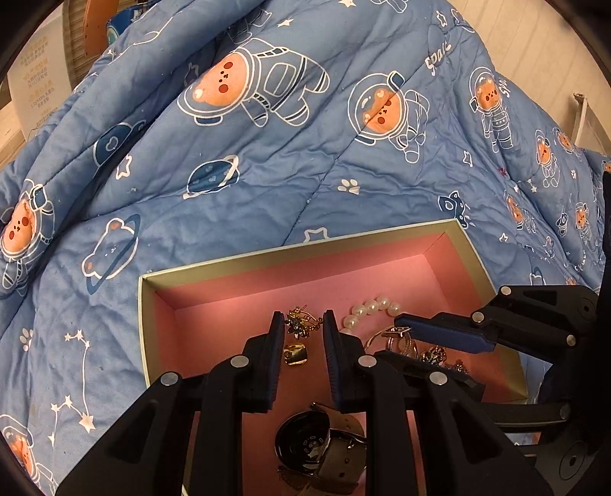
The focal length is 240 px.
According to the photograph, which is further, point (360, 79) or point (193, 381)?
point (360, 79)

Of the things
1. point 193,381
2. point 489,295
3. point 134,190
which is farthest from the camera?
point 134,190

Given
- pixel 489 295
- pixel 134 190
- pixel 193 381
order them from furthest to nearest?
1. pixel 134 190
2. pixel 489 295
3. pixel 193 381

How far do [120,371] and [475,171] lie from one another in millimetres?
423

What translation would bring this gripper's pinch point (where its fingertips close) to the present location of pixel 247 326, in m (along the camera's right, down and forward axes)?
(-0.034, 0.006, 0.002)

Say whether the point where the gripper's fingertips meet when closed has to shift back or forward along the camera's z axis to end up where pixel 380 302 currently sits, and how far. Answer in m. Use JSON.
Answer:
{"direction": "forward", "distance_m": 0.021}

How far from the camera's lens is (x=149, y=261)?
0.14 metres

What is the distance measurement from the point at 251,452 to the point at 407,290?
5.96 inches

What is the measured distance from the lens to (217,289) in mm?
120

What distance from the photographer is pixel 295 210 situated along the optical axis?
181 millimetres

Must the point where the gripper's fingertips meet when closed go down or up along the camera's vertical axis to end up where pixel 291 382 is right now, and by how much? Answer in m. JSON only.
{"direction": "down", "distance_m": 0.037}

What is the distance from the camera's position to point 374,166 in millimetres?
205

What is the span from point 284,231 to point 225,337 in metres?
0.09

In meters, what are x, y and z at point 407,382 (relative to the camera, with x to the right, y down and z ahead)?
(0.039, 0.047, 0.073)

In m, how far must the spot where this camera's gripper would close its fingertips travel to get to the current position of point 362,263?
0.06

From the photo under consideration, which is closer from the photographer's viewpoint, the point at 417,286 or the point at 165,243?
the point at 165,243

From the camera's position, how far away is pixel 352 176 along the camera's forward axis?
204 mm

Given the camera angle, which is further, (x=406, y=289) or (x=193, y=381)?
(x=406, y=289)

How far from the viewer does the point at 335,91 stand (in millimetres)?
161

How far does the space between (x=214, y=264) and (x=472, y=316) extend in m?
0.13

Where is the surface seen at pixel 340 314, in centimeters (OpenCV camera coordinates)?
(2.3, 3.7, 14.5)

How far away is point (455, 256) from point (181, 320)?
0.631 feet

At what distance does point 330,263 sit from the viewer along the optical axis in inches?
5.43

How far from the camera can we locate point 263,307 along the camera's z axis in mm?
140

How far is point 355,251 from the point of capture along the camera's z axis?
0.14m

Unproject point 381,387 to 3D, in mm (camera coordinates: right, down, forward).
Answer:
(25, 42, 64)

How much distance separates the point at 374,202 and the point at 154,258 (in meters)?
0.18
